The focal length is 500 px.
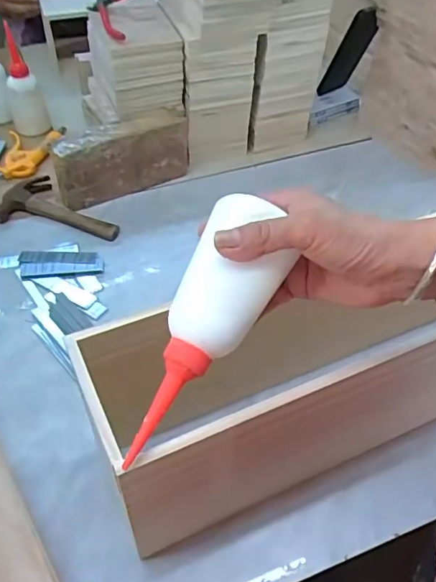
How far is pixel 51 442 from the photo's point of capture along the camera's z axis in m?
0.517

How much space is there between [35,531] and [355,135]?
2.745 feet

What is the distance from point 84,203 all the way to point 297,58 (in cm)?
40.3

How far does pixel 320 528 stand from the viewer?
0.475m

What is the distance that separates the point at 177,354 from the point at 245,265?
6.9 cm

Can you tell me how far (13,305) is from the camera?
0.640 meters

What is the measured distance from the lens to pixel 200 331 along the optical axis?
0.305 meters

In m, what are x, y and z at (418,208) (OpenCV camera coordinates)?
(0.344, -0.140, 0.898)

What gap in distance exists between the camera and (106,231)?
2.412ft

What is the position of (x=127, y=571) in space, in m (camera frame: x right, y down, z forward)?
(-0.083, 0.259, 0.443)

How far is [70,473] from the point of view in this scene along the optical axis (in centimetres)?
49.7

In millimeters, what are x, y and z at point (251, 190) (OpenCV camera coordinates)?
(57, -170, 880)

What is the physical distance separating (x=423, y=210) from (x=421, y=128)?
0.136m

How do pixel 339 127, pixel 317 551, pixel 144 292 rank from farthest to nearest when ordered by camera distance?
pixel 339 127, pixel 144 292, pixel 317 551

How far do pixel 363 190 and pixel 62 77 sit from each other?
2.169 feet

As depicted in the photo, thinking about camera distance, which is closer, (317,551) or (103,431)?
(103,431)

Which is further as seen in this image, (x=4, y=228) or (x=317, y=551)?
(x=4, y=228)

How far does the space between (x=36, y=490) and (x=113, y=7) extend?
0.703 meters

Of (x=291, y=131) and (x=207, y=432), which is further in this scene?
(x=291, y=131)

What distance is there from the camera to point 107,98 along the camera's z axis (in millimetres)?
817

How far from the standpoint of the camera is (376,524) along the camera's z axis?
48.1cm

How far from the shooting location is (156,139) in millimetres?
771

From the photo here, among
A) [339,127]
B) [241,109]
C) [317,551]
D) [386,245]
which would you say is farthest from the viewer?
[339,127]
